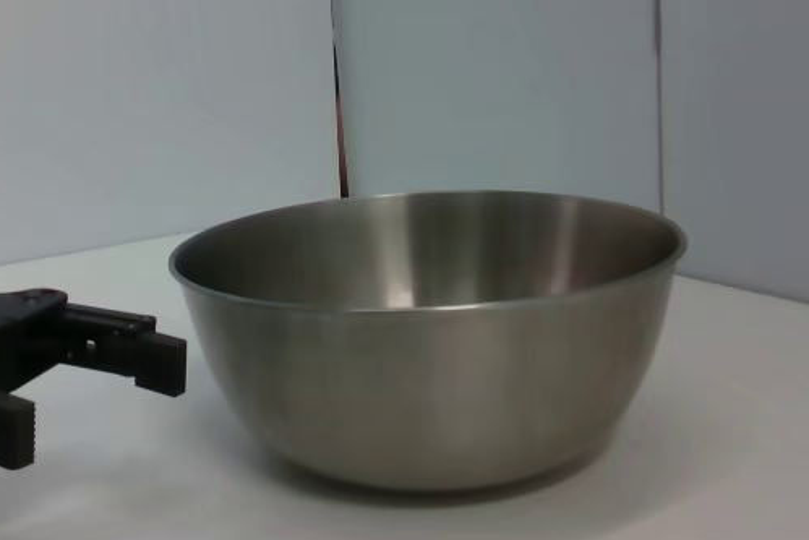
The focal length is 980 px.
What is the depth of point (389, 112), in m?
0.94
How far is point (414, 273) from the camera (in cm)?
51.8
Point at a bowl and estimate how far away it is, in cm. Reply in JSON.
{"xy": [430, 334], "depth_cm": 33.2}
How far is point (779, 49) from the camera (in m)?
0.58
